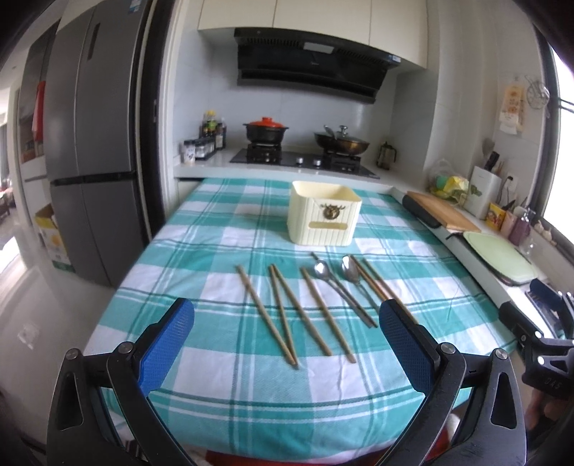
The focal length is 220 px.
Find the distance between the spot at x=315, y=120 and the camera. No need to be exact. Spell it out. fifty-two inches
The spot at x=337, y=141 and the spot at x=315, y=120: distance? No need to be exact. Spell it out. seventeen inches
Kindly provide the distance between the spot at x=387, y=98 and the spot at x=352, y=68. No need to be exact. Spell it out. sixteen inches
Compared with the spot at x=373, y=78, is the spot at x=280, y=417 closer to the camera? yes
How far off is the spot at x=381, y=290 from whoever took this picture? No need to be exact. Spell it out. seventeen inches
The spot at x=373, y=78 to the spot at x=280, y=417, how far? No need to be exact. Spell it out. sixty-one inches
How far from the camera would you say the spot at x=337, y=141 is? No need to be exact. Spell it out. forty-one inches
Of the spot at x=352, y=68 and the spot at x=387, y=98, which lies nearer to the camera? the spot at x=352, y=68
